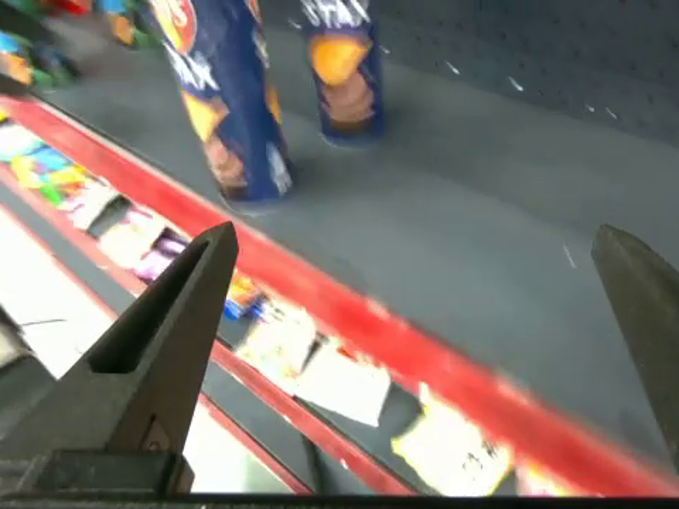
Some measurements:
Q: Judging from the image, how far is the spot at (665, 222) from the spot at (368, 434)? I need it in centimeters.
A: About 48 cm.
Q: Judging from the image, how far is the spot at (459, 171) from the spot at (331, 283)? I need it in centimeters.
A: About 16 cm.
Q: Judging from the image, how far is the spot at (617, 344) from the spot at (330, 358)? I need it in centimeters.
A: About 50 cm.
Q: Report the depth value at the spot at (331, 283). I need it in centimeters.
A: 33 cm or so.
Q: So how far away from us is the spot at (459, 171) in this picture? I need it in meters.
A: That's 0.39 m.
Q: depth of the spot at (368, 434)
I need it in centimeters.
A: Roughly 66 cm from the viewpoint.
